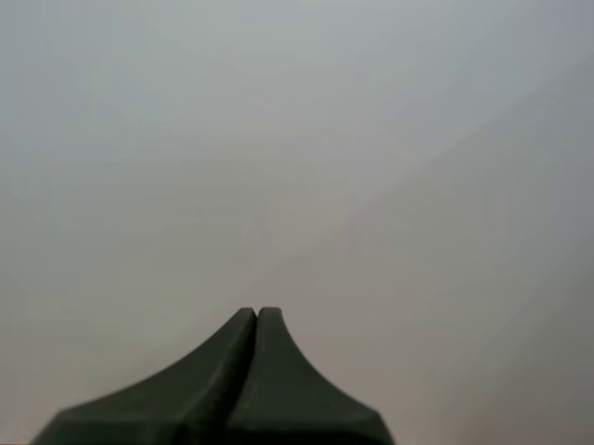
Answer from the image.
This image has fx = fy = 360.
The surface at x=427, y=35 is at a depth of 12 inches.
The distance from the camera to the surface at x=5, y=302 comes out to 17 inches.
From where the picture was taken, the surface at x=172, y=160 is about 14 inches away.
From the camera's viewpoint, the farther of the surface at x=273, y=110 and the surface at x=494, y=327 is the surface at x=494, y=327.
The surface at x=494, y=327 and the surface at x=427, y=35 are 13 inches apart.
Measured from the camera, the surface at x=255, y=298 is 16 inches away.
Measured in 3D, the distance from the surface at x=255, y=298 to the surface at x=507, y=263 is 11 inches.
